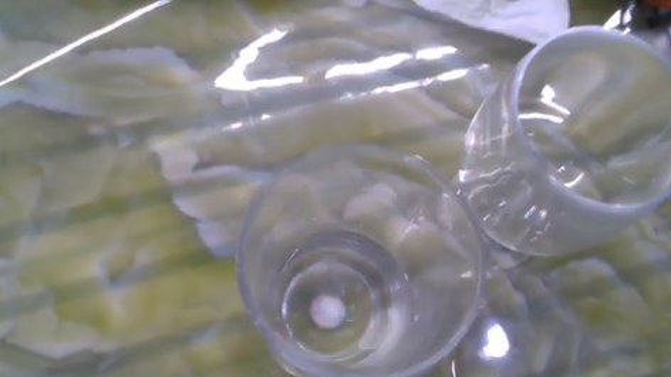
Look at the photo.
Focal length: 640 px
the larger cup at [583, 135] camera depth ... 34.0 cm
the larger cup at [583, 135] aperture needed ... 10.5 cm
